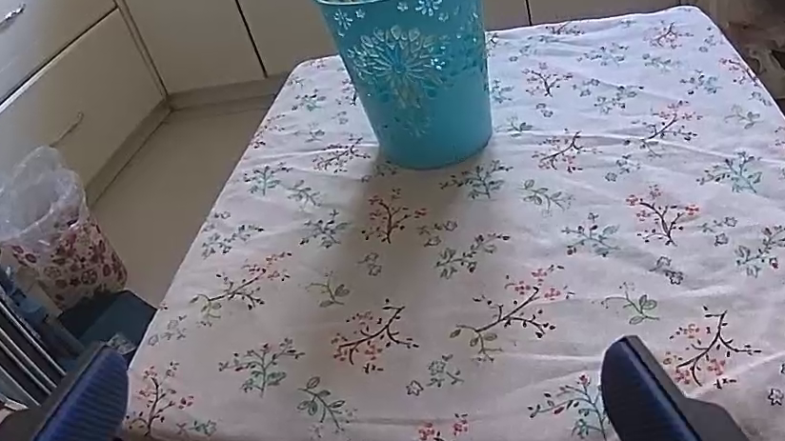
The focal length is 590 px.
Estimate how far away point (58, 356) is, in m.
0.800
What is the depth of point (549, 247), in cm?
37.8
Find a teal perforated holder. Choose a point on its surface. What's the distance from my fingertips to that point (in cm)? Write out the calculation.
Where the fingertips would meet: at (370, 345), depth ≈ 12.9 cm
Teal perforated holder: at (415, 56), depth ≈ 41.7 cm
Ahead = object depth - fingertip depth = 41.7 - 12.9 = 28.8 cm
Right of the fingertips ≈ 3.5 cm
Down from the fingertips ≈ -12.9 cm
Straight-line distance = sqrt(ahead^2 + right^2 + down^2) = sqrt(28.8^2 + 3.5^2 + (-12.9)^2) = 31.8 cm
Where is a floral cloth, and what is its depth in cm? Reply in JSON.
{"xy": [555, 270], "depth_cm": 36.2}
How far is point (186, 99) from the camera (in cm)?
176.0
